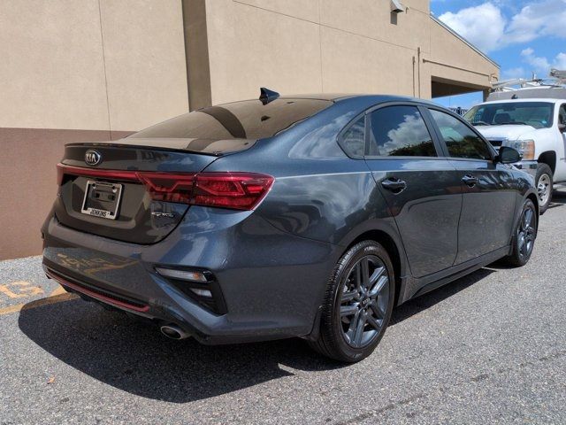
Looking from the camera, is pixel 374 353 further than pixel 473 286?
No

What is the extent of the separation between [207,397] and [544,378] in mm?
1942

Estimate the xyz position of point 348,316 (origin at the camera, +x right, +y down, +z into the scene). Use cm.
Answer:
(40, 63, 309)

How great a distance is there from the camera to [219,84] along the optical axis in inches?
321

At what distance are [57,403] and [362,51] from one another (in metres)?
10.4

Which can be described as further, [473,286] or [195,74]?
[195,74]

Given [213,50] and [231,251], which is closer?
[231,251]

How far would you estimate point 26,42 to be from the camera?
6.25 metres

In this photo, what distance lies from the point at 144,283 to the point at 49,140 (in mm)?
4512

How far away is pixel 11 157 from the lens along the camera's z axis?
5977mm

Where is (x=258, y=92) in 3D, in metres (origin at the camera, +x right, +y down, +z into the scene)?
(-0.43, -2.11, 9.02)

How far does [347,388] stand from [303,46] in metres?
8.19

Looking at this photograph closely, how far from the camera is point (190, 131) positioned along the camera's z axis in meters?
3.24

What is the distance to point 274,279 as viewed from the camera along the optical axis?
258 cm

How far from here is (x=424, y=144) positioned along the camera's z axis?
383 cm

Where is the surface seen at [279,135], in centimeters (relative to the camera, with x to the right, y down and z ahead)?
(-2, -43, 282)

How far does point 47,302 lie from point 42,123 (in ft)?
9.87

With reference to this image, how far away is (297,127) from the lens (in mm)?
2914

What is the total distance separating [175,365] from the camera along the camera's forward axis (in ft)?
10.2

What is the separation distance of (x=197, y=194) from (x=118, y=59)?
5521 millimetres

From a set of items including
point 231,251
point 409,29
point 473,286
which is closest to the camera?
point 231,251

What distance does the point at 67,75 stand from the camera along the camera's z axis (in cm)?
666

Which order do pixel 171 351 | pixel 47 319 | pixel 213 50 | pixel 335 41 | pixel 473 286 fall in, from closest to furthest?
pixel 171 351 < pixel 47 319 < pixel 473 286 < pixel 213 50 < pixel 335 41
